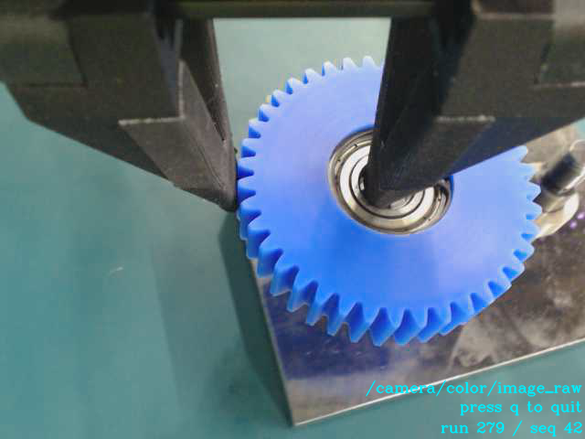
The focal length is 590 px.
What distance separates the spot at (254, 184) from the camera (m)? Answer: 0.156
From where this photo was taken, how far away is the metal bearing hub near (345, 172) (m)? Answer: 0.159
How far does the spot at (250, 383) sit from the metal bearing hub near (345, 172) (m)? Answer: 0.108
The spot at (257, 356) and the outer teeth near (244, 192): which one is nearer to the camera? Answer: outer teeth near (244, 192)
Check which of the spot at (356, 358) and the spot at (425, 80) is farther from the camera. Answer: spot at (356, 358)
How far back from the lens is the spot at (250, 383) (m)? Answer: 0.229
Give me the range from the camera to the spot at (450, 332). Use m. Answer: 0.219
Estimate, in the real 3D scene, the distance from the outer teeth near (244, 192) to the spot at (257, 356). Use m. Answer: 0.099
